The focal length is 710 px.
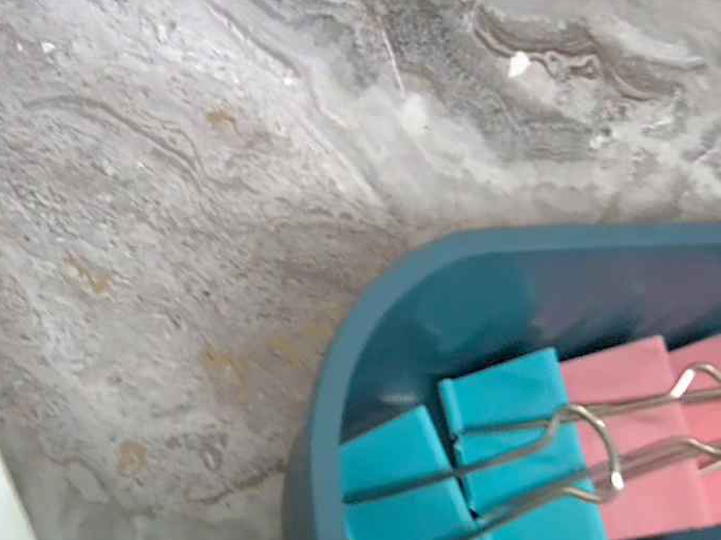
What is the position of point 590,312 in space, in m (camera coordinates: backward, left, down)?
(-0.186, -0.058, 0.011)

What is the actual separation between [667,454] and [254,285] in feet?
0.39

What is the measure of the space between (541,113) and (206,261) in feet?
0.43

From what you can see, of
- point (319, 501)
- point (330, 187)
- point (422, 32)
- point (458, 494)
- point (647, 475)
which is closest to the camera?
point (319, 501)

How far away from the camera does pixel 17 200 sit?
182 millimetres

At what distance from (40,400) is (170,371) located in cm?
3.2

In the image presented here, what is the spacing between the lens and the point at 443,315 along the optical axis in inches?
6.54

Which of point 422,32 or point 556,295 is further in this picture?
point 422,32

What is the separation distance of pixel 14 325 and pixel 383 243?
10.6cm

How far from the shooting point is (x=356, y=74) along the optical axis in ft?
0.78

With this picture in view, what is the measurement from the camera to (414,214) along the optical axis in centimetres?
22.6

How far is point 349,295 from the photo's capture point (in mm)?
208

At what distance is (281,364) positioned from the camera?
0.19 m

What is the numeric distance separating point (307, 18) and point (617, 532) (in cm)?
17.2

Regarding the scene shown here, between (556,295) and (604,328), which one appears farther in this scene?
(604,328)

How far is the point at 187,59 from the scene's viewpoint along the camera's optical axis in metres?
0.22

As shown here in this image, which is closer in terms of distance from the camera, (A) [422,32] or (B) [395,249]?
(B) [395,249]

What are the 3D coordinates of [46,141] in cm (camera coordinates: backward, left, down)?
(-19.1, 8.5, -3.1)

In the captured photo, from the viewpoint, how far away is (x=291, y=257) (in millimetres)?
206

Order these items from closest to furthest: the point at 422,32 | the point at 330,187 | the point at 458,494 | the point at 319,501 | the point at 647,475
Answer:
the point at 319,501 < the point at 458,494 < the point at 647,475 < the point at 330,187 < the point at 422,32

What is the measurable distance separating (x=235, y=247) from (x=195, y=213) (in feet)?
0.05

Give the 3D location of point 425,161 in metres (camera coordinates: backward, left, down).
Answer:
(-0.236, -0.020, -0.030)

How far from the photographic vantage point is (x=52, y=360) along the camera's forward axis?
6.69 inches
